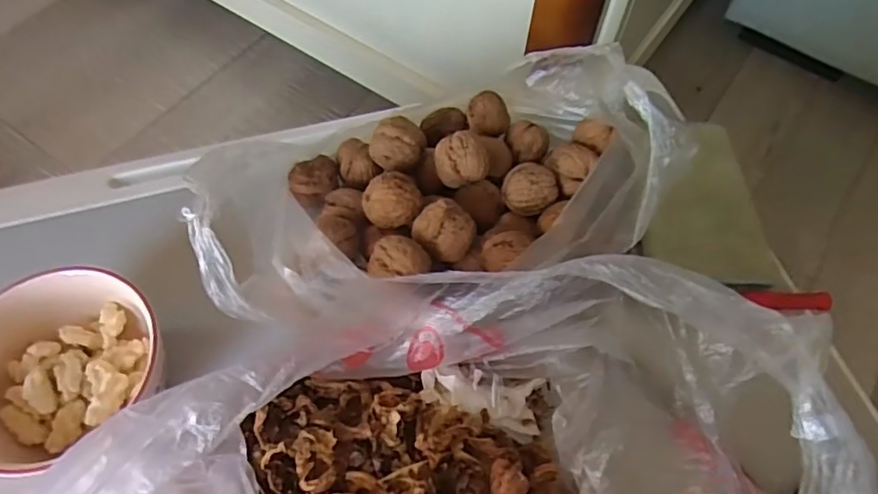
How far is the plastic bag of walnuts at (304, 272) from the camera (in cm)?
36.6
